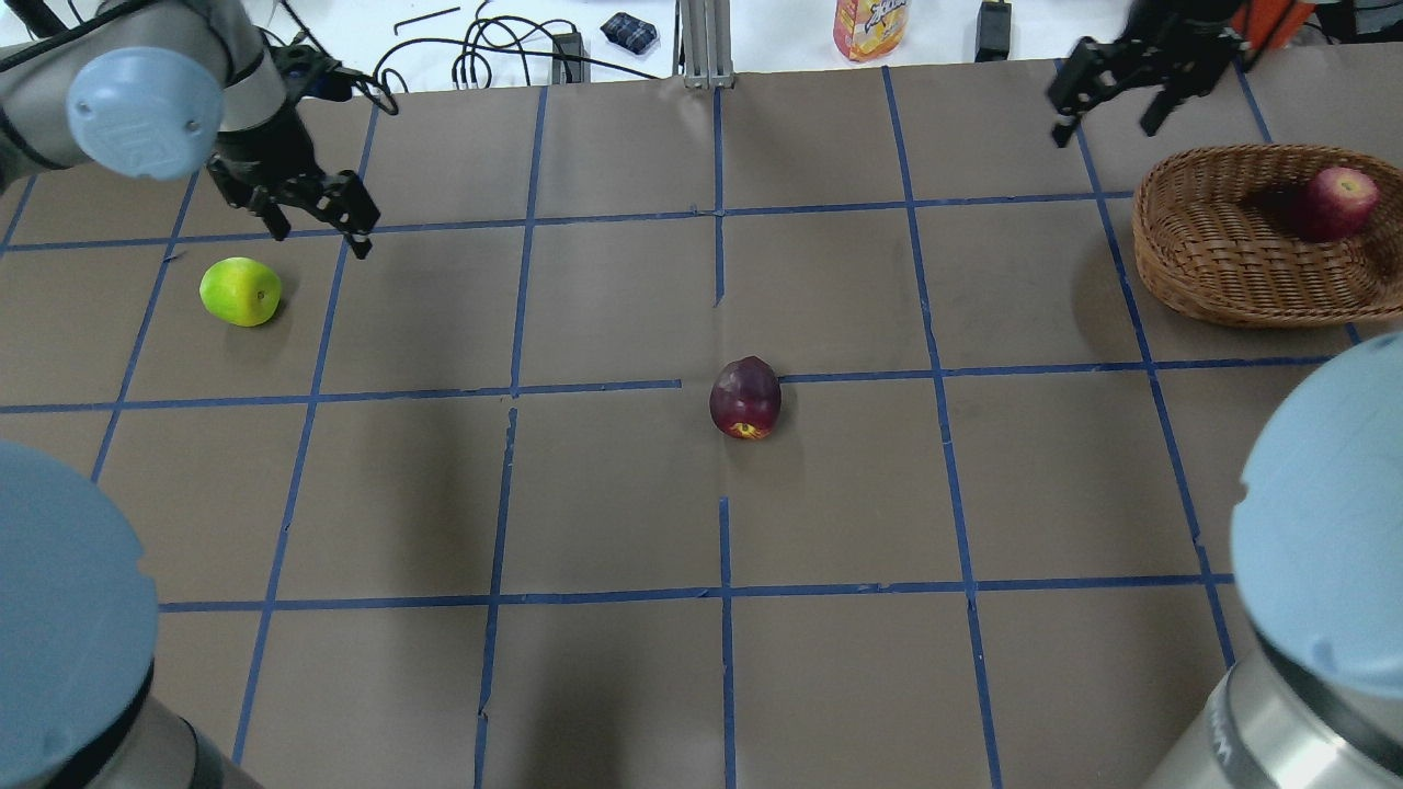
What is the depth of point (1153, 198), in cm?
88.8
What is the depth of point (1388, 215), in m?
0.883
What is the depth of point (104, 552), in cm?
27.8
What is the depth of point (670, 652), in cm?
76.7
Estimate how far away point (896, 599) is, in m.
0.774
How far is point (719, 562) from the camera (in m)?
0.798
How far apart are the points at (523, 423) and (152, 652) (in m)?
0.596
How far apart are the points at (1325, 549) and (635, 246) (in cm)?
80.9
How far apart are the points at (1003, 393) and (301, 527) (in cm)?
79.1
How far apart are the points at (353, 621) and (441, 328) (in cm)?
35.1
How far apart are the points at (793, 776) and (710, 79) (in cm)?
85.8
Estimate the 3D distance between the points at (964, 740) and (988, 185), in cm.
65.9
